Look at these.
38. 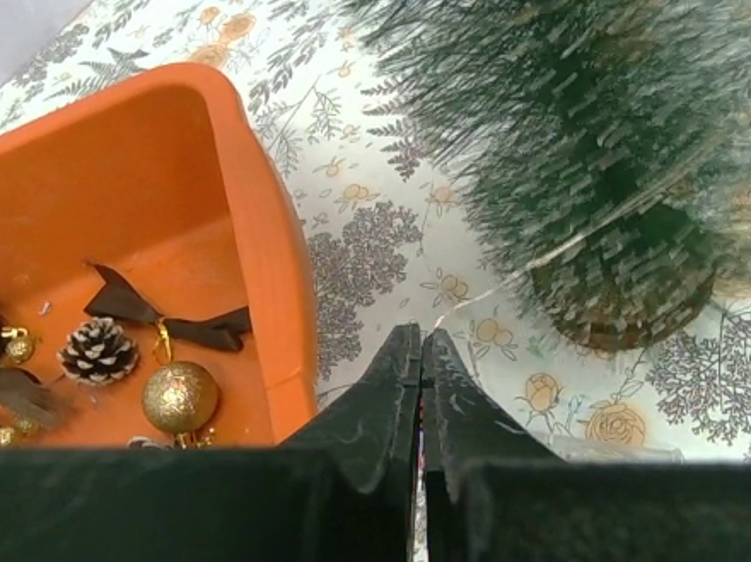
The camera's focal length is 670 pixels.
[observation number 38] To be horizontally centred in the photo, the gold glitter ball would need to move right.
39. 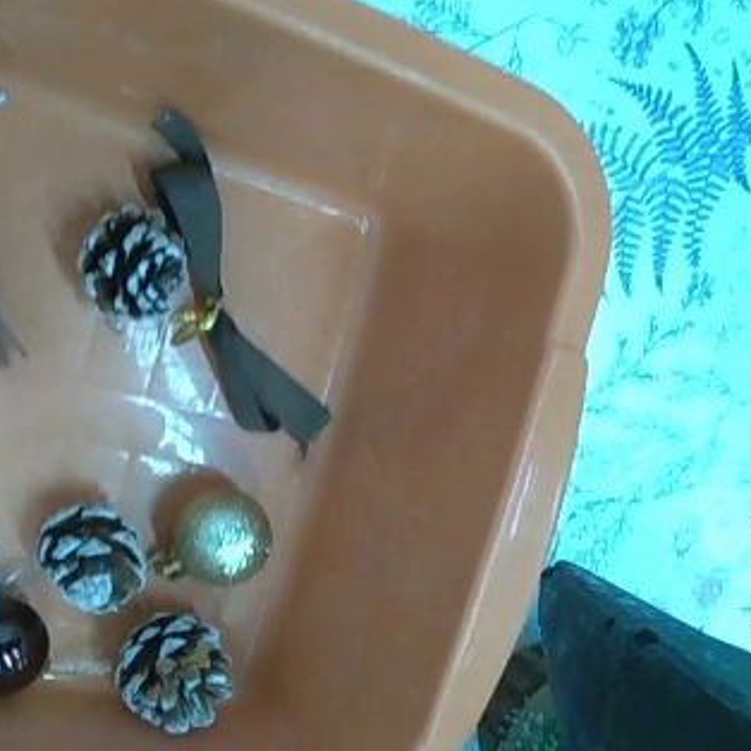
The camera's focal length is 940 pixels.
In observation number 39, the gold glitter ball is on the left.
